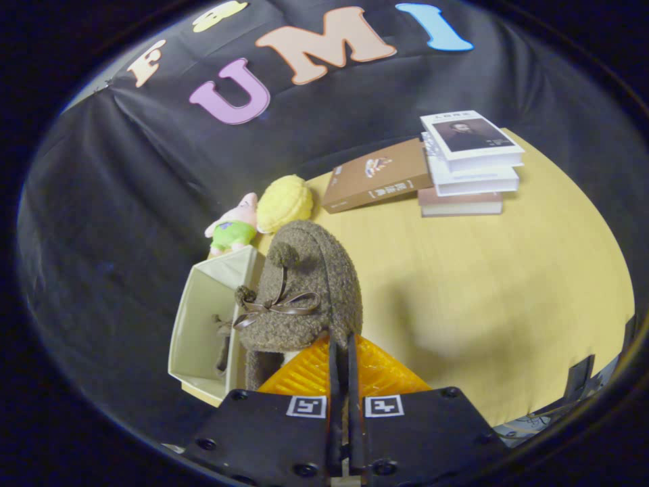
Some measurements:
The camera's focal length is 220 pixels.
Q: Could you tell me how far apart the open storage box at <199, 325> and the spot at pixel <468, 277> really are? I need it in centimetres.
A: approx. 52.6 cm
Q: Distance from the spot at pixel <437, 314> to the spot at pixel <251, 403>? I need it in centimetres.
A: approx. 32.7 cm
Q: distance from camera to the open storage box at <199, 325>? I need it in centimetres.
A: approx. 38.1 cm
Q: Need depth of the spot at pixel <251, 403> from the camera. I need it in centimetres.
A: approx. 6.0 cm
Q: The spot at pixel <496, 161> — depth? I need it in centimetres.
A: approx. 29.3 cm
